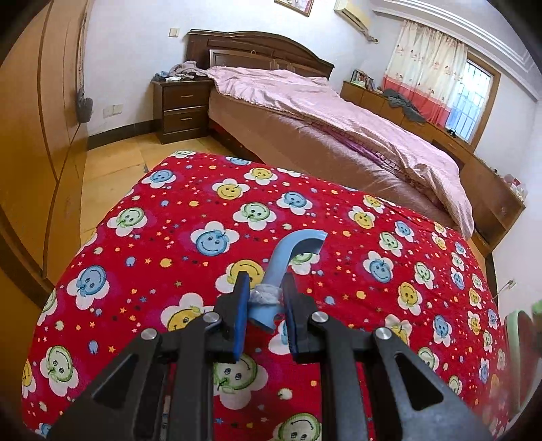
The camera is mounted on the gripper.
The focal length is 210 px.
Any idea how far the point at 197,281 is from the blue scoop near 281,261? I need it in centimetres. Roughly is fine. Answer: About 7 cm apart.
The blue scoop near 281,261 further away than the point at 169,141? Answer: no
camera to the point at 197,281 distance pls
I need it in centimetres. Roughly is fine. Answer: I'd estimate 14 cm.
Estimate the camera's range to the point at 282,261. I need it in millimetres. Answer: Around 118 mm.
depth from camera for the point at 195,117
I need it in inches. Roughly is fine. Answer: Around 57 in.
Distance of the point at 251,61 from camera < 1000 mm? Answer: no
